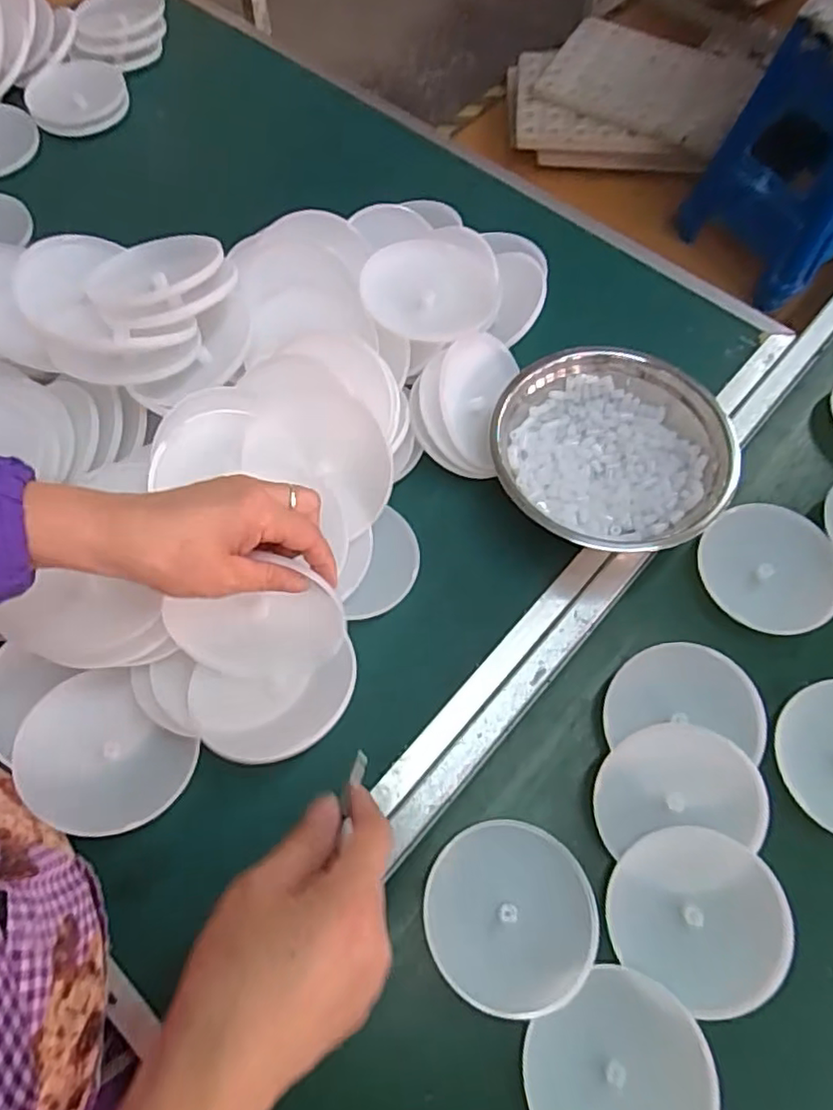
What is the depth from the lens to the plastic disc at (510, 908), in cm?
42.5
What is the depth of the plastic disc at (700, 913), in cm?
41.8
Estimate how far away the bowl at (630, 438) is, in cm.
53.4
